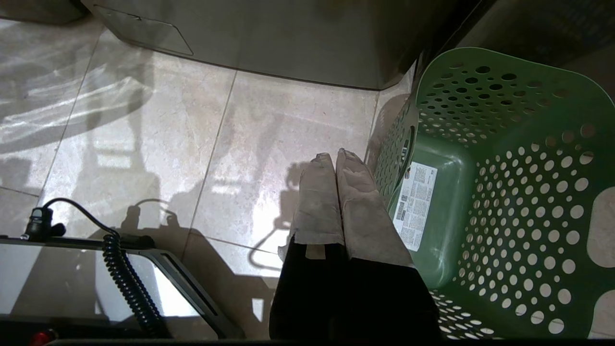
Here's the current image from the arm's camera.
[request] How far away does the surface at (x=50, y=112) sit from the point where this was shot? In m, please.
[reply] 0.705m, roughly.
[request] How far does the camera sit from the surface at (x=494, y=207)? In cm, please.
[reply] It's about 60.5cm away.
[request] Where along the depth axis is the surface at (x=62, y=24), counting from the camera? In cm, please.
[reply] It's 72.5cm away.
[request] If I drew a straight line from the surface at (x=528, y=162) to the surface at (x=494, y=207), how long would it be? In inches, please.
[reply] It's about 4.2in.
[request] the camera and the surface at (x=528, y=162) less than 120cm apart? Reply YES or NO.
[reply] YES
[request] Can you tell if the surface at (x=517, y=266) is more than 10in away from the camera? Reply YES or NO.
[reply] YES
